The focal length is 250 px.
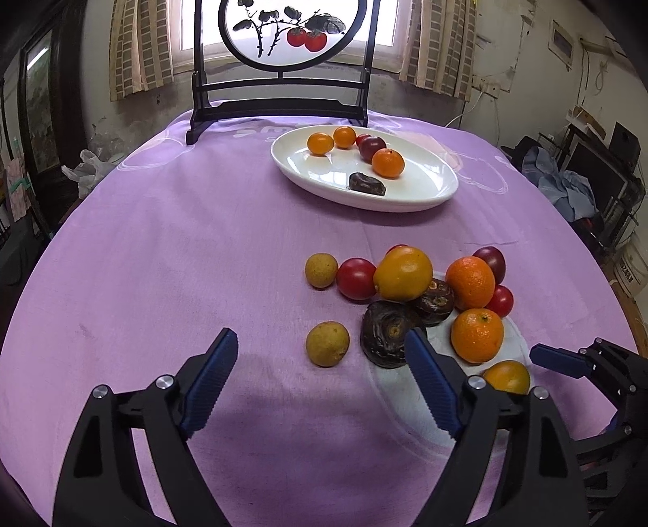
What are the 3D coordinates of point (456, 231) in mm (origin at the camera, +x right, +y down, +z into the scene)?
(161, -42, 261)

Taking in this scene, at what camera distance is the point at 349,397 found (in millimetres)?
138

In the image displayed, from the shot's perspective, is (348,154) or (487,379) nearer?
(487,379)

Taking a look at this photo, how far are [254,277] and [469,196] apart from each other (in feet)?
1.089

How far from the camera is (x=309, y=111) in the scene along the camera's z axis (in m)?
0.440

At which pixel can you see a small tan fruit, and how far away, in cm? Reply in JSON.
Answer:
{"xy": [327, 344], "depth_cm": 14.0}

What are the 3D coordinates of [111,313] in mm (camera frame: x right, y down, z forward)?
(-175, 39, 151)

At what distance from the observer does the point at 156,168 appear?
0.301 metres

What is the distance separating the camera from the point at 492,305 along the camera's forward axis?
17.6 cm

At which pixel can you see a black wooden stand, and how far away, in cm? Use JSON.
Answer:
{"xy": [279, 110], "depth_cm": 43.5}

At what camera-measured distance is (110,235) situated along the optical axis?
0.205 metres

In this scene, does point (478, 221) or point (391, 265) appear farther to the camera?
point (478, 221)

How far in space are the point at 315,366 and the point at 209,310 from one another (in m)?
0.086

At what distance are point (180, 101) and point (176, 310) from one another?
1.188 meters

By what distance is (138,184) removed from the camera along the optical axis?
26.9 centimetres

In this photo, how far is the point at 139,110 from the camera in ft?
2.643

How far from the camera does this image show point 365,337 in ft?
0.498

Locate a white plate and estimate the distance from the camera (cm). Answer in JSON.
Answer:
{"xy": [405, 205], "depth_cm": 22.7}

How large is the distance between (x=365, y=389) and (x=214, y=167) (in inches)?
12.87

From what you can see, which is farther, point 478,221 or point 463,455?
point 478,221
